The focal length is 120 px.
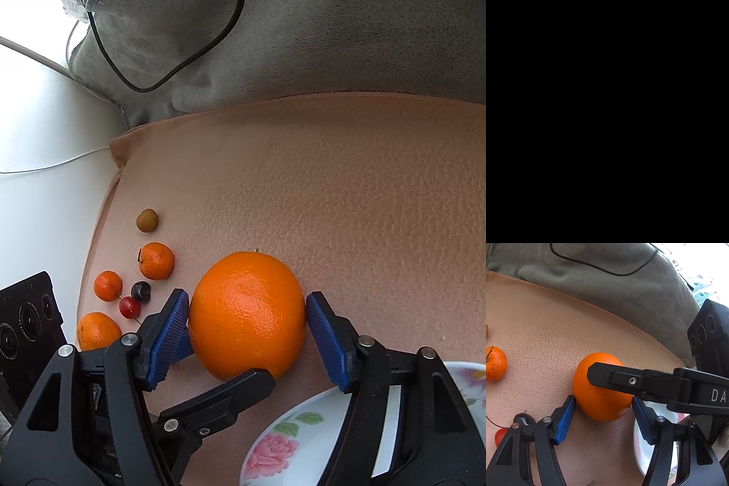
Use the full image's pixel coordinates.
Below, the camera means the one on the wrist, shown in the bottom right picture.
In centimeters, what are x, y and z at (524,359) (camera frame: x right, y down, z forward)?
(-9.9, -0.7, 11.1)

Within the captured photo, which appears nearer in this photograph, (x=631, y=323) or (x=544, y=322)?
(x=544, y=322)

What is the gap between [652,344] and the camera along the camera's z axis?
29.9cm

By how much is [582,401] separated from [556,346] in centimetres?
8.7

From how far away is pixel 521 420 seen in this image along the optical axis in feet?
0.237

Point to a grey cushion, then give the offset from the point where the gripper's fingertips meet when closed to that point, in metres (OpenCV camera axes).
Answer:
[606,290], offset (0.003, -0.170, 0.044)

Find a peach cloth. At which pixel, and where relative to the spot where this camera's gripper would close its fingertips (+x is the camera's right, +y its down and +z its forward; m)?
(541, 336), offset (-0.087, -0.076, 0.006)

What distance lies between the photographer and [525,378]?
0.340 feet

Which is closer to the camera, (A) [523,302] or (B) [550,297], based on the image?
(A) [523,302]

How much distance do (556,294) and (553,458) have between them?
249mm

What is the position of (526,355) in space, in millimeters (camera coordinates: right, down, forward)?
(-98, -11, 114)

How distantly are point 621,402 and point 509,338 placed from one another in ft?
0.512

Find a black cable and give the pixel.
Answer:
(602, 269)

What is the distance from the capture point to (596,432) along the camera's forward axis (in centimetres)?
12.2

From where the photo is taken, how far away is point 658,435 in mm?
61

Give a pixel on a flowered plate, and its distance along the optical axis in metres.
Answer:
[639,446], 0.115 metres

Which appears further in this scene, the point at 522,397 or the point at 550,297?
the point at 550,297

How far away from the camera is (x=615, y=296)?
0.605 ft

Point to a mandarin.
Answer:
(492,364)

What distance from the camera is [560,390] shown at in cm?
12.3

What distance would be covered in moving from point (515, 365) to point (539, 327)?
2.68 inches

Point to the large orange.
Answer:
(600,388)

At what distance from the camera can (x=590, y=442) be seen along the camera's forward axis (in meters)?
0.111
